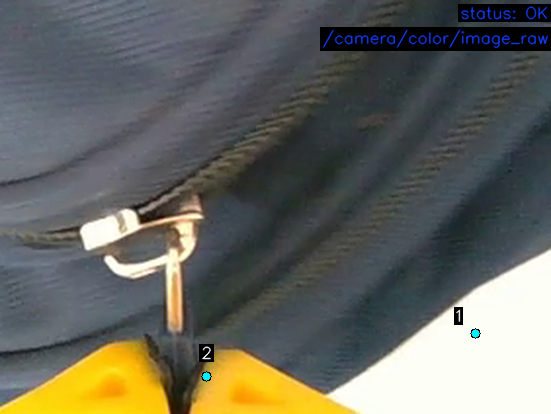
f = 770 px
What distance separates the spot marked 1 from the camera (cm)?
20.1 centimeters.
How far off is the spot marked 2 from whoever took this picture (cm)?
8.5 centimeters.
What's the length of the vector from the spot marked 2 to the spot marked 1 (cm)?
13.0 centimeters.
